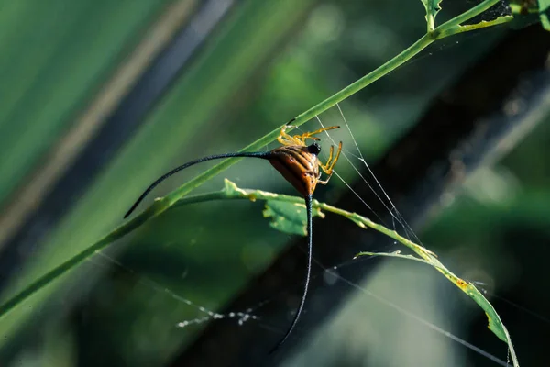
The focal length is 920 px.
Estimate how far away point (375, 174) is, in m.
0.19
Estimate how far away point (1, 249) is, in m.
0.20
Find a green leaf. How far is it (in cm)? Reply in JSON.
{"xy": [289, 216], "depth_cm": 14.3}
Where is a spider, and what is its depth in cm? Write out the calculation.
Location: (294, 172)
Edges: (281, 128), (287, 338)
Span in the image = √((287 − 281)² + (338 − 128)²) = 210 px
Real span ≈ 3.0 cm
Distance from the camera = focal length × real span ÷ span in the image = 920 × 3.0 ÷ 210 = 13.1 cm
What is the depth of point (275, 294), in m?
0.19
